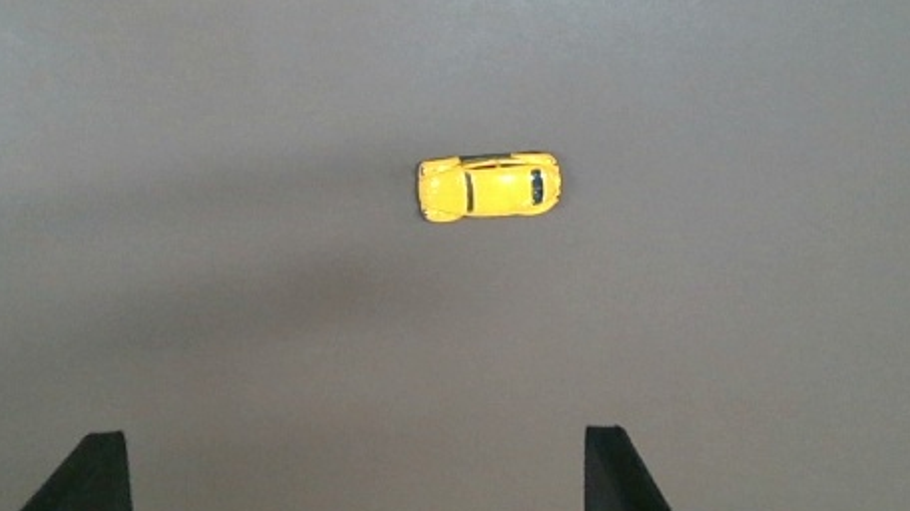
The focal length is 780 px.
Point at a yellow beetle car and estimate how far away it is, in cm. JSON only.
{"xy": [511, 184], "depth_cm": 57.2}
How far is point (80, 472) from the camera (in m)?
0.135
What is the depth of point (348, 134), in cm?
60.0
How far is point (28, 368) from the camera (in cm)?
63.2
